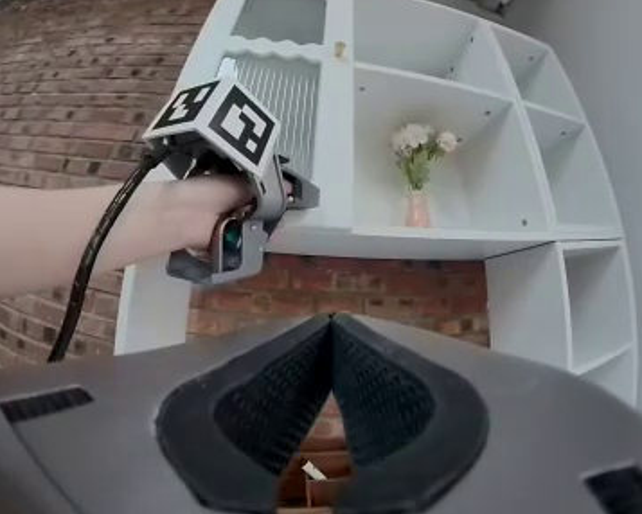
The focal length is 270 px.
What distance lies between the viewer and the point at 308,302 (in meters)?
0.662

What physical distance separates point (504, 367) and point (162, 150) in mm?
219

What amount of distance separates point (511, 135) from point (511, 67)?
1.364 ft

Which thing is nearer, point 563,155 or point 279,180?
point 279,180

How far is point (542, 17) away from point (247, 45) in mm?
1414

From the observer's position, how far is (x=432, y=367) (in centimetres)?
7.7

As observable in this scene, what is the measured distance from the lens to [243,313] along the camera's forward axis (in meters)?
0.641

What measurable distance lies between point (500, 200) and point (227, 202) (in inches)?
23.35

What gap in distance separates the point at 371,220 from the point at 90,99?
96.5cm

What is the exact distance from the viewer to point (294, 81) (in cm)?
38.0

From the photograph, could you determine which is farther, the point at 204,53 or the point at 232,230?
the point at 204,53

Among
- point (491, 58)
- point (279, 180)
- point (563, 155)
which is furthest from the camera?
point (563, 155)

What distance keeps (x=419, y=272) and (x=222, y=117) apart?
2.106ft

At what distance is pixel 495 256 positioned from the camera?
23.51 inches

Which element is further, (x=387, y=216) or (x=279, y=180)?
(x=387, y=216)

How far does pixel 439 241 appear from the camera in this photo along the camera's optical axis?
0.422m

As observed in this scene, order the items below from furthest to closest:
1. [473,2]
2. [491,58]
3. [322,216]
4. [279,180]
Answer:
[473,2] → [491,58] → [322,216] → [279,180]

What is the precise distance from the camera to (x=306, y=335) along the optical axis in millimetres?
104

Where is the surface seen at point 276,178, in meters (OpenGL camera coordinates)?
(-0.039, 0.066, -0.224)

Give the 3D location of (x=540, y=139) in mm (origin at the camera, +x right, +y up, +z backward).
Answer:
(622, 294, -580)

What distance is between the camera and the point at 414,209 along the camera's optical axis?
595mm

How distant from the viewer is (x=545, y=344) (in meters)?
0.456

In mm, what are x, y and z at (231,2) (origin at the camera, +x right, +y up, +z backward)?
(-199, 508, -386)
